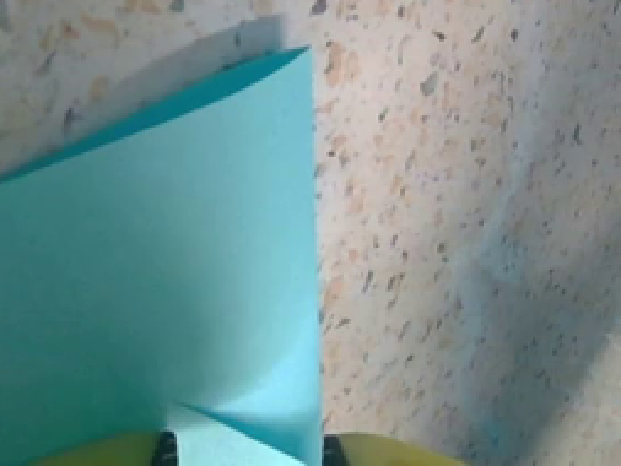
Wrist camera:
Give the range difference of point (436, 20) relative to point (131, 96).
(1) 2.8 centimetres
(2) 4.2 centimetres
(2) 4.2 centimetres

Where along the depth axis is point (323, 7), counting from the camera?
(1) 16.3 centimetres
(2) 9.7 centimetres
(2) 9.7 centimetres

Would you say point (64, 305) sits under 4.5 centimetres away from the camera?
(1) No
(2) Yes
(1) No

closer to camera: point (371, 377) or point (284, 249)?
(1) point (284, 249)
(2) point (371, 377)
(1) point (284, 249)

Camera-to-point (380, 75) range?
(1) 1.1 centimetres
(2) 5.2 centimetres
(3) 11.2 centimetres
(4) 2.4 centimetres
(3) 11.2 centimetres

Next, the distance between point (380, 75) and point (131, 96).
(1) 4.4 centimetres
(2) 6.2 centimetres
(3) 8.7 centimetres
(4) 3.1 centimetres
(1) 4.4 centimetres

